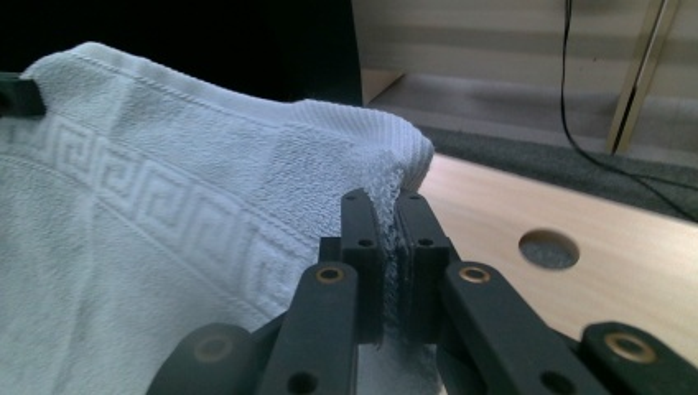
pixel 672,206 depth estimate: 111cm.
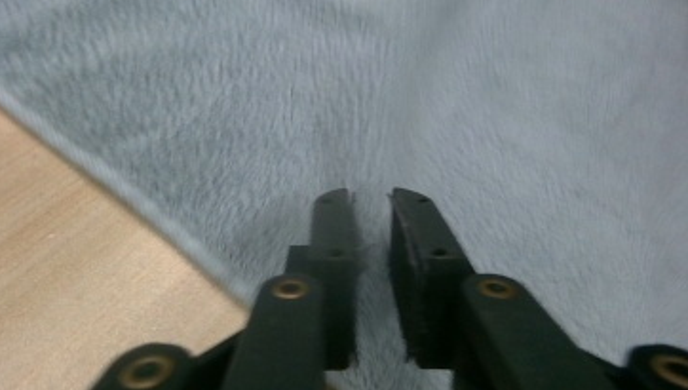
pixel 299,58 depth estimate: 15cm.
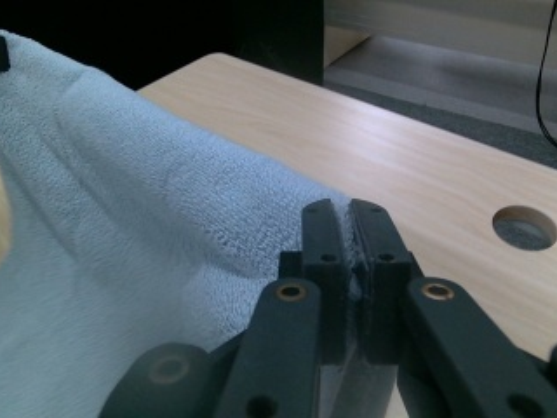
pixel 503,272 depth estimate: 28cm.
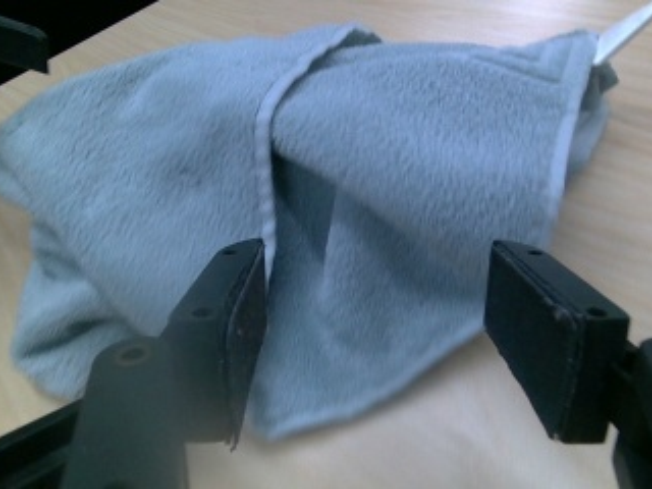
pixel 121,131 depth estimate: 20cm.
